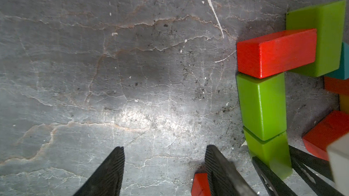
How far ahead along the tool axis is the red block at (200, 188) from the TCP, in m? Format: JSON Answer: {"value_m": 0.023}
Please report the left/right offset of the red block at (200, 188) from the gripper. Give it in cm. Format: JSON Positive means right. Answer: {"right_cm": 3.9}
